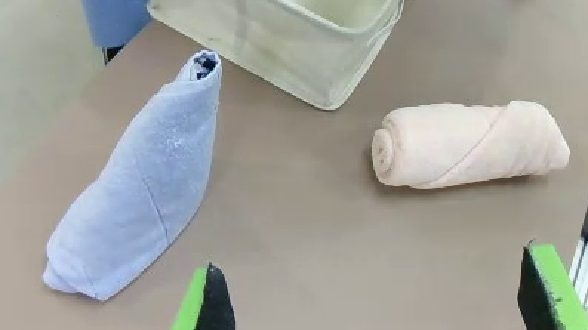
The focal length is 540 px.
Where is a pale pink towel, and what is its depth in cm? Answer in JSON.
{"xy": [430, 145], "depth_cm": 54.1}
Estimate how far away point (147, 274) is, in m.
0.488
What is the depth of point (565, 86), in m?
0.731
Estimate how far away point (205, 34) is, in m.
0.620
